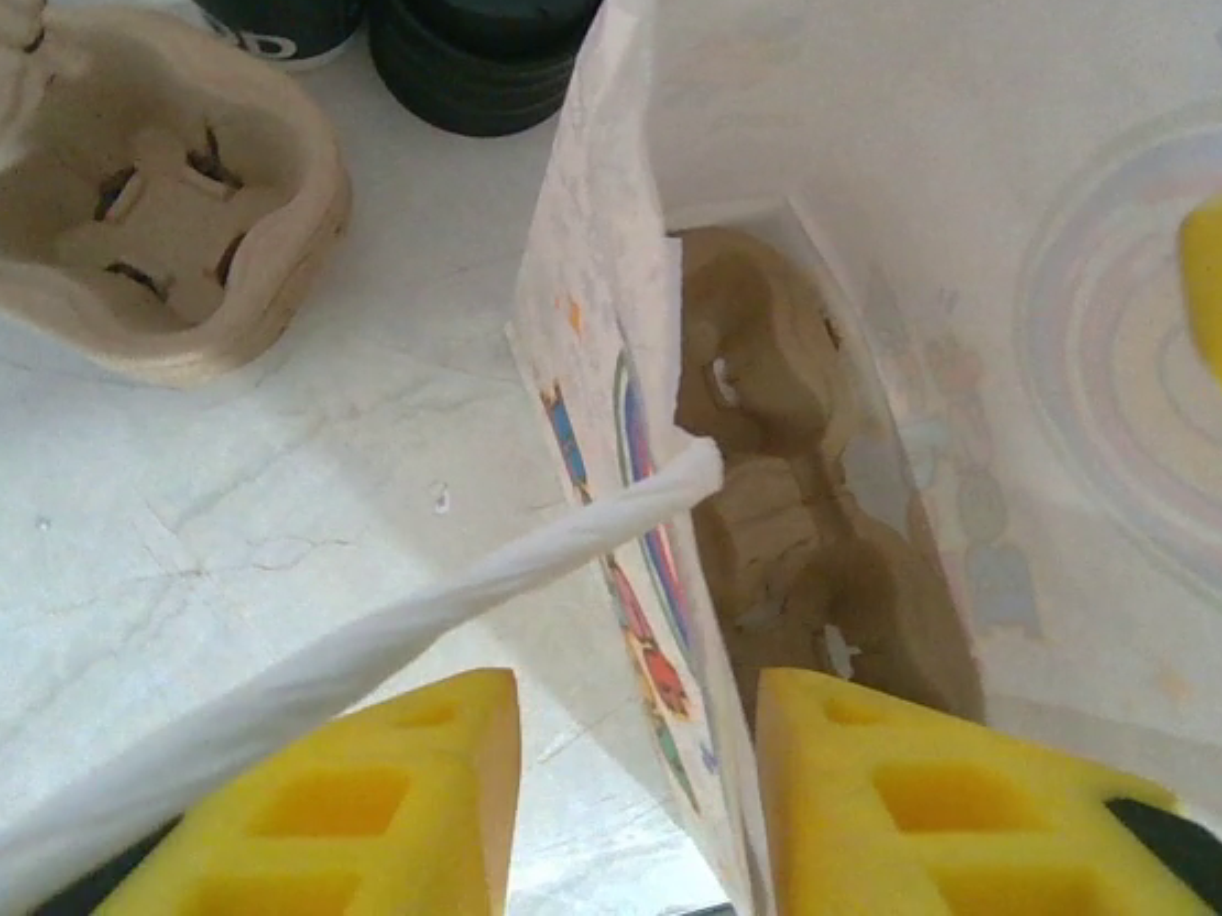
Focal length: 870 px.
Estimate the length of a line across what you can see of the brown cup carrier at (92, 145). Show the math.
Actual size ≈ 10.4 cm
Endpoints: (2, 309), (164, 16)
Apparent size = √((164 − 2)² + (309 − 16)²) = 335 px
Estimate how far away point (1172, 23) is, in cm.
17.0
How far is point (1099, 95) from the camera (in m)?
0.188
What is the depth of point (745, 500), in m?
0.296
